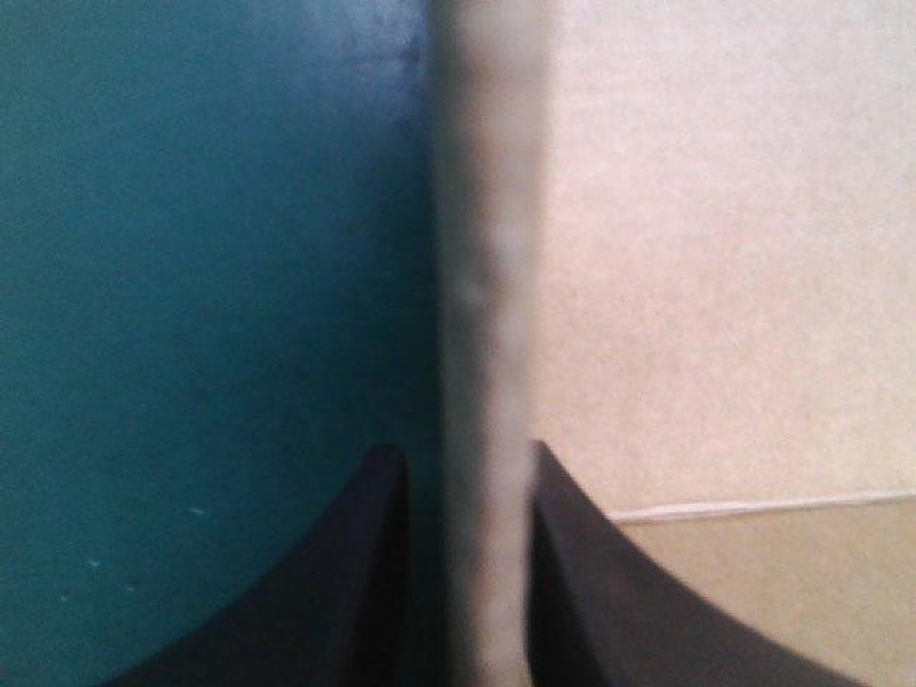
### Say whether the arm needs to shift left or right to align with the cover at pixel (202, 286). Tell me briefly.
The cover at pixel (202, 286) is positioned to the gripper's left.

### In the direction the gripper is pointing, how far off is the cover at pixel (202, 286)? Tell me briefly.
The gripper's remaining advance to be level with the cover at pixel (202, 286) is 0.052 m.

